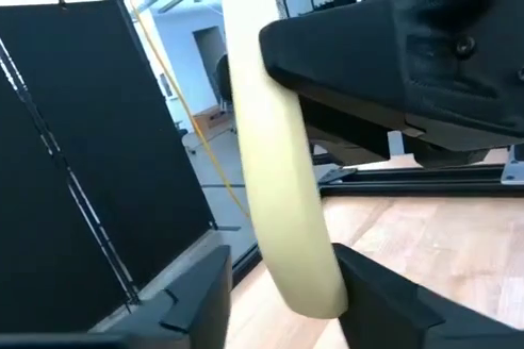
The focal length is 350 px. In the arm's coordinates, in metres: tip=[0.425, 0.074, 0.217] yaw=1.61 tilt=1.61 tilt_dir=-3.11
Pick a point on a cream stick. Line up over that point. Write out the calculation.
Cream stick: pixel (279, 182)
Going straight down, the gripper lands: below the picture
Error right in the picture ≈ 0.006 m
Error up in the picture ≈ -0.021 m, after correcting for the viewing angle (in raw pixels, the point is above the landing spot)
Picture right, in the arm's axes = (cos(yaw), sin(yaw)) = (cos(1.61), sin(1.61)) = (-0.039, 0.999)
Picture up, in the arm's axes = (-sin(yaw), cos(yaw)) = (-0.999, -0.039)
Move = error right · picture right + error up · picture up = 0.006 · (-0.039, 0.999) + (-0.021) · (-0.999, -0.039) = (0.021, 0.007) m
Target = tip + move = (0.425, 0.074) + (0.021, 0.007) = (0.446, 0.081) m
Distance to move = √(0.021² + 0.007²) = 0.022 m
Already lined up (within 0.02 m)? 0.022 ≥ 0.02, so no
